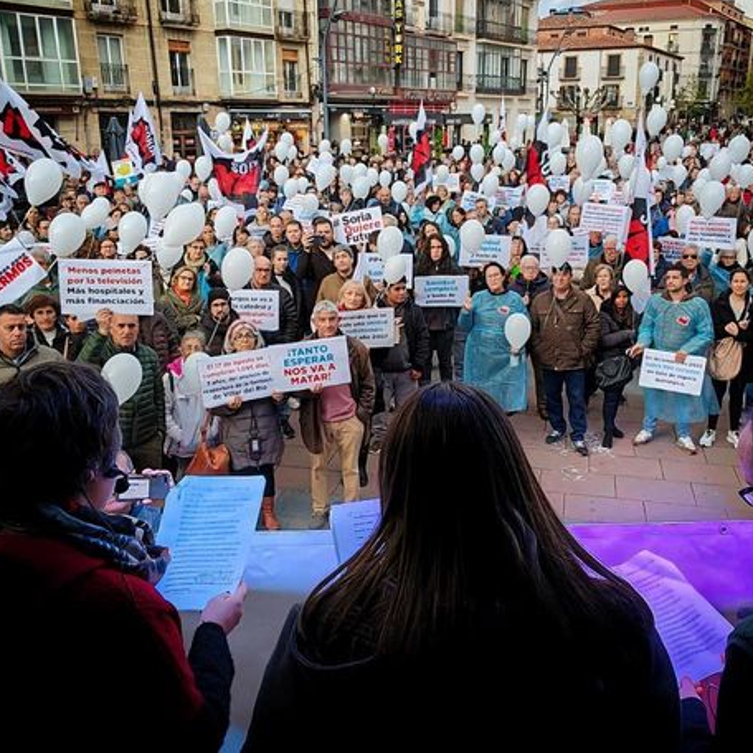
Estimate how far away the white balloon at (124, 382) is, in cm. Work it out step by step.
Edge pixels: (112, 356), (135, 393)
Real size ≈ 25.1 cm
Apparent size = sqrt((135 - 112)^2 + (393 - 356)^2) = 44 px
Focal length ≈ 680 px
Distance from the camera = focal length * real size / apparent size = 680 * 25.1 / 44 = 387.9 cm
